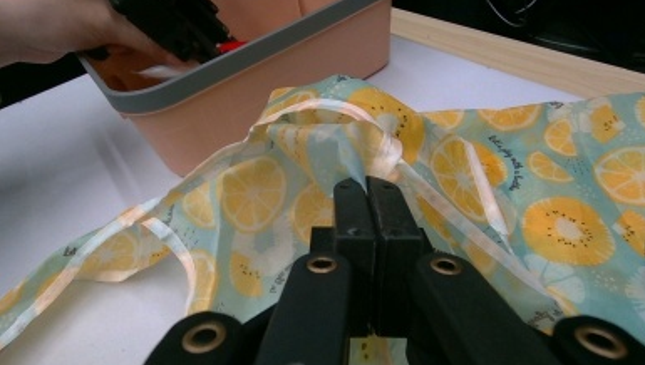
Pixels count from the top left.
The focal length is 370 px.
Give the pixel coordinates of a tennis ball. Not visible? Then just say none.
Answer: none
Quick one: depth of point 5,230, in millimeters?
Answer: 312mm
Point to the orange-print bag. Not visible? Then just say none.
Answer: 575,186
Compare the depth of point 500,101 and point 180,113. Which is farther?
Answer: point 500,101
